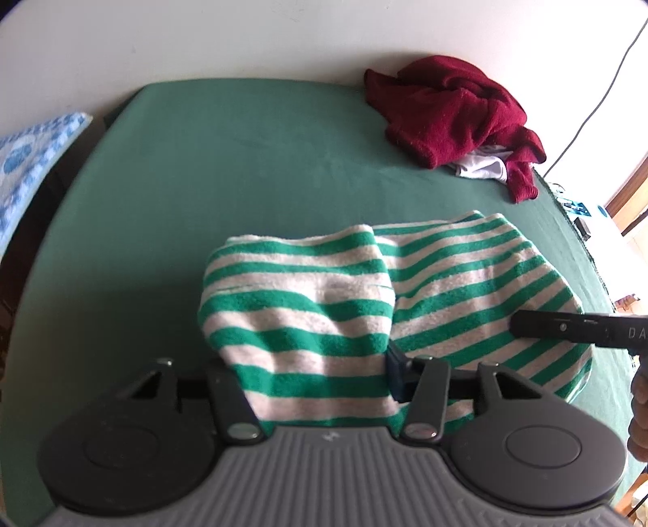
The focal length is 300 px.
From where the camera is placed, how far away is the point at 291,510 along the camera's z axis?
0.039 m

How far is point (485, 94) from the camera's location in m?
0.428

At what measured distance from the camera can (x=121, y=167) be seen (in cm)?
26.5

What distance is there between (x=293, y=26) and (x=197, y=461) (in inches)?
21.58

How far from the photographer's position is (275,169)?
0.306 m

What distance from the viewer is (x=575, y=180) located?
28.96 inches

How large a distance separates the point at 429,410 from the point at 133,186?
0.319m

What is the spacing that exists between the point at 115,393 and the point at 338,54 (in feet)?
1.828

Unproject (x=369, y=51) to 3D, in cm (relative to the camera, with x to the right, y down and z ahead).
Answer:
(7.5, -39.3, 42.6)

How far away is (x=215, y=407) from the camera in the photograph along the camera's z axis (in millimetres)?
69

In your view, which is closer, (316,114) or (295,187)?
(295,187)

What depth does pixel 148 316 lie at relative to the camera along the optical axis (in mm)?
193

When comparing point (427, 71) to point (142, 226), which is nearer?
point (142, 226)

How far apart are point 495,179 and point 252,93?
0.410m

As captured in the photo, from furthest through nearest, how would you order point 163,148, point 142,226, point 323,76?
point 323,76
point 163,148
point 142,226

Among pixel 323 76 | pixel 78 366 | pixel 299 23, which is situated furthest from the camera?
pixel 323 76

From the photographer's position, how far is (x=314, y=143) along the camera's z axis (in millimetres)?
349

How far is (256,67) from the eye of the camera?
42.5 cm

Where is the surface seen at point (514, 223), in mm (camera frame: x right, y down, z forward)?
(261, -68, 360)

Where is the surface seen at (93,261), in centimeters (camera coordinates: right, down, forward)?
(-20.3, -0.9, 20.2)

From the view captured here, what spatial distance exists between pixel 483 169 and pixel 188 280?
1.381 feet

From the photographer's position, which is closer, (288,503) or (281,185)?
(288,503)
